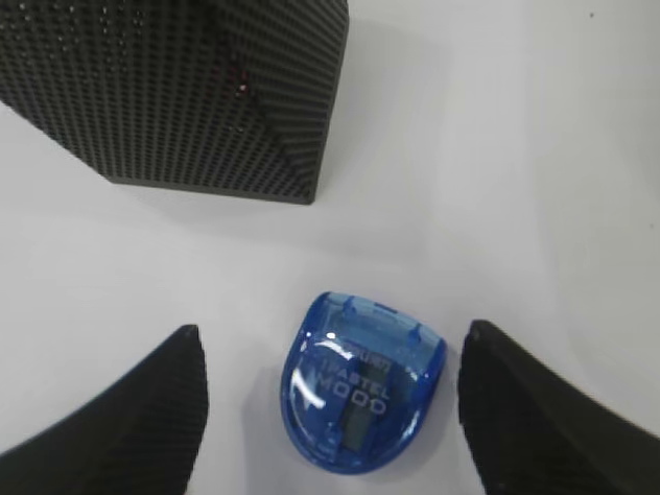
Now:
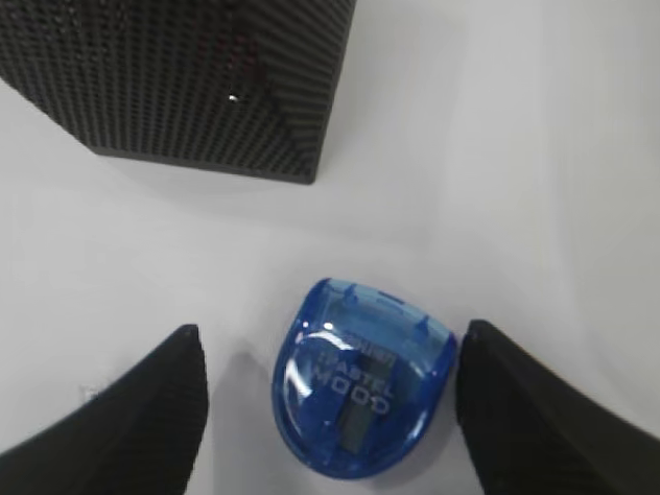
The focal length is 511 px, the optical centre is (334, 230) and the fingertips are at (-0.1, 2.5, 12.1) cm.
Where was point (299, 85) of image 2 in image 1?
[295, 111]
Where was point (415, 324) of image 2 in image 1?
[408, 331]
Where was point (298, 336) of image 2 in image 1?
[302, 346]
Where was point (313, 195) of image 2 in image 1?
[313, 215]
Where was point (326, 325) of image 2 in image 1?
[328, 334]
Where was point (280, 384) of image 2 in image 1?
[287, 390]
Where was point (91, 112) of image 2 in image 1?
[97, 139]
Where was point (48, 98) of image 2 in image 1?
[57, 126]
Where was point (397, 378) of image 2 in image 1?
[393, 382]
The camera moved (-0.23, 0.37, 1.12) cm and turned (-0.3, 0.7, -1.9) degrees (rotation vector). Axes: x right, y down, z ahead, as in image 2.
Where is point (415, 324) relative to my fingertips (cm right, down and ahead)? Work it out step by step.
Same point in image 1: (408, 331)
Lens distortion: small
Without the rotation = (408, 331) rotated by (0.3, -0.7, 1.9) degrees = (398, 330)
Disparity in x = 398 - 415 = -17 px
Pixels from centre = 398 - 334 = 64 px
Depth = (focal length × move right - pixels from centre × move ahead) / disparity = (511 × (-0.23) - 64 × 1.12) / (-17) = (-117.53 - 71.68) / (-17) = -189.21 / (-17) = 11.1 cm
Right of the camera = (x - centre x) × depth / focal length = (415 - 334) × 11.1 / 511 = 1.8 cm
Down from the camera = (y - centre y) × depth / focal length = (324 - 230) × 11.1 / 511 = 2.0 cm
Offset = (right, down, depth) - fingertips = (1.8, 2.0, 11.1) - (-0.1, 2.5, 12.1) = (1.9, -0.5, -1.0) cm
Would closing now pinch that exact spot? yes
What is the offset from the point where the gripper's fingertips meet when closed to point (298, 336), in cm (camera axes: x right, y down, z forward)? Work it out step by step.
Same point in image 1: (302, 346)
Lens distortion: small
Without the rotation = (302, 346) rotated by (0.3, -0.7, 1.9) degrees = (292, 342)
Disparity in x = 292 - 298 = -6 px, too small to triangulate
Depth by eye ≈ 11.8 cm
Right of the camera = (x - centre x) × depth / focal length = (298 - 334) × 11.8 / 511 = -0.8 cm
Down from the camera = (y - centre y) × depth / focal length = (336 - 230) × 11.8 / 511 = 2.4 cm
Offset = (right, down, depth) - fingertips = (-0.8, 2.4, 11.8) - (-0.1, 2.5, 12.1) = (-0.7, -0.1, -0.3) cm
Would closing now pinch that exact spot? yes
